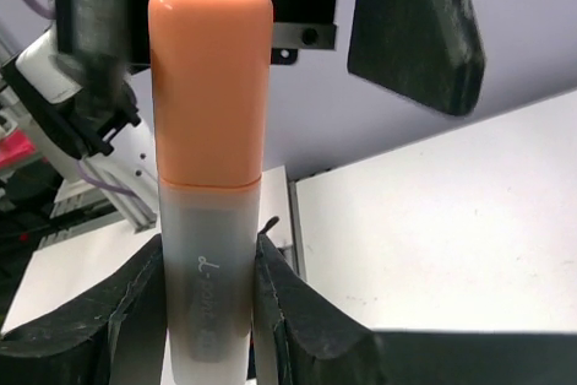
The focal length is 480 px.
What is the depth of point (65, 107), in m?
0.478
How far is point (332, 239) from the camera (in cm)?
72.6
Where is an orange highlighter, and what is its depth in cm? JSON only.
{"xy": [210, 23], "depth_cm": 9.1}
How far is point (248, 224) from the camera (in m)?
0.115
